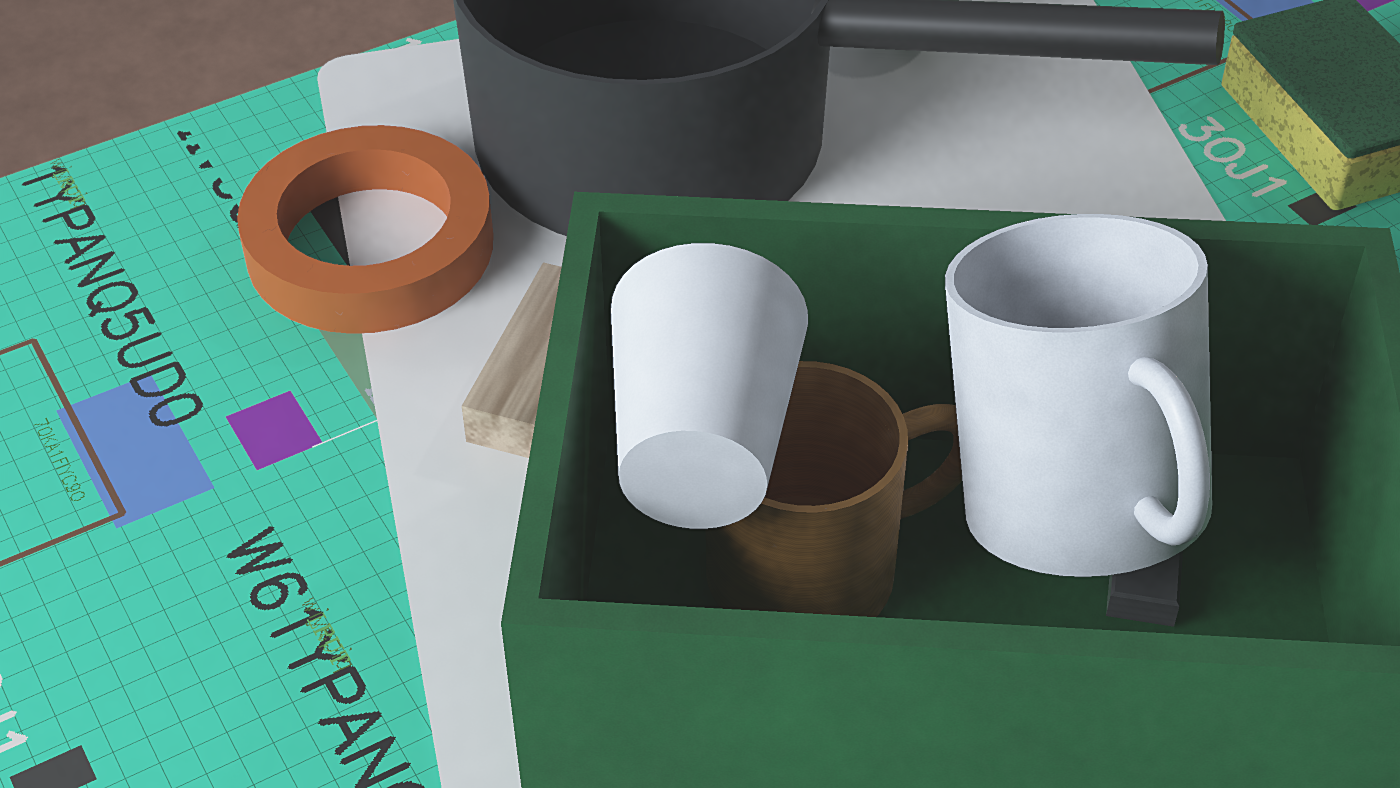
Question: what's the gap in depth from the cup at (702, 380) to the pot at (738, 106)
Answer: 8.0 inches

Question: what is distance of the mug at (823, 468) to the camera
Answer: 32.0 inches

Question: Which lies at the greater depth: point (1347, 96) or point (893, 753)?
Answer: point (1347, 96)

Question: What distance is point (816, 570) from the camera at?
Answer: 29.6 inches

